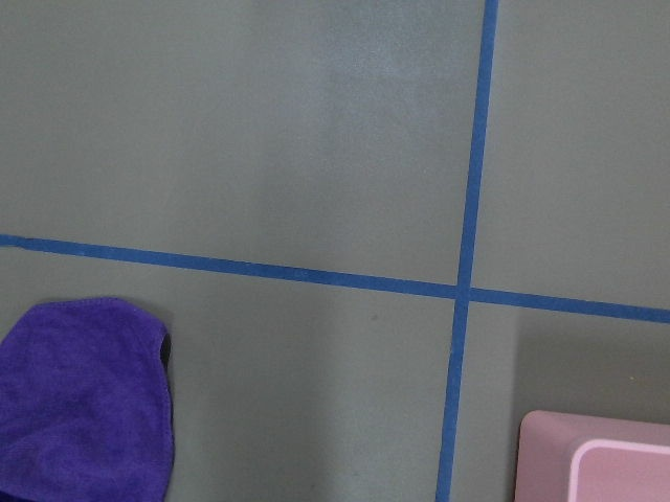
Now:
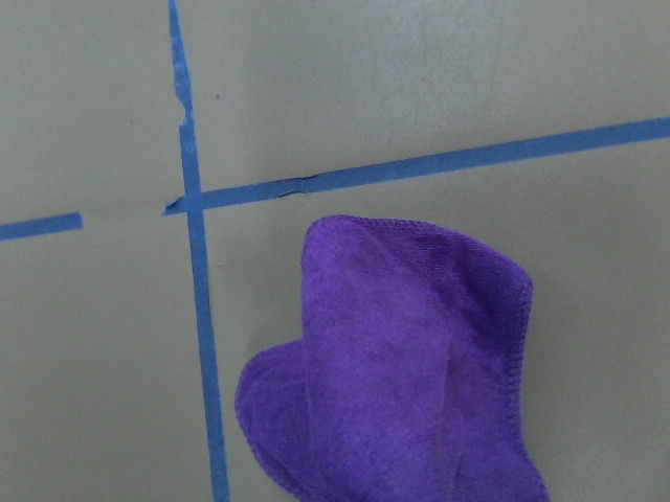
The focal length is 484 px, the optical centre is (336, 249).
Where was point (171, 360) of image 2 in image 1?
out of view
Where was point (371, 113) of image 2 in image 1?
[81, 206]
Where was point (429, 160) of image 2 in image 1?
[109, 249]
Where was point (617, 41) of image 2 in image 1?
[242, 206]
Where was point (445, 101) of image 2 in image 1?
[129, 213]
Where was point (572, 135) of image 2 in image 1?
[199, 258]
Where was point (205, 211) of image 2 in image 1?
out of view
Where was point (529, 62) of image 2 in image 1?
[187, 203]
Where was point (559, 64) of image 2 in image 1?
[204, 210]
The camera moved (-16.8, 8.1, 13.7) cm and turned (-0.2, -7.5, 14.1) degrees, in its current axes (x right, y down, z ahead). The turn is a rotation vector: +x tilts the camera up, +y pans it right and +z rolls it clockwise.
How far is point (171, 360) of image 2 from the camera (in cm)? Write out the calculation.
In image 1: out of view, so can't triangulate
Estimated depth ~ 27.4 cm
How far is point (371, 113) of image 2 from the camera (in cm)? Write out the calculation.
In image 1: (81, 206)
Lens distortion: small
Without the rotation = (81, 206) rotated by (0.2, 7.5, -14.1) degrees = (154, 259)
Shift in x = 154 - 371 = -217 px
Pixels from centre = 154 - 336 = -182 px
Depth = (focal length * move right - pixels from centre * move ahead) / shift = (484 * (-16.8) - (-182) * 13.7) / (-217) = (-8131.2 - (-2493.4)) / (-217) = -5637.8 / (-217) = 26.0 cm
